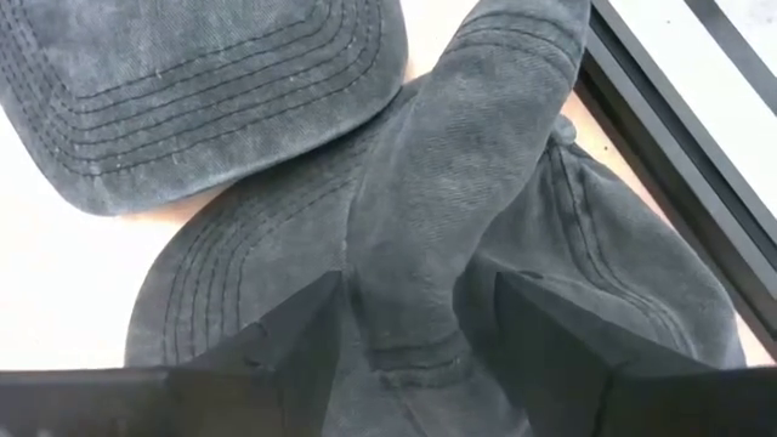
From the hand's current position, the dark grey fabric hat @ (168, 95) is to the left.
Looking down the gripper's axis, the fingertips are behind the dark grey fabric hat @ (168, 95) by 46 mm.
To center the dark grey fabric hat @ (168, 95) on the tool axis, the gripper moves 86 mm left and 49 mm up.
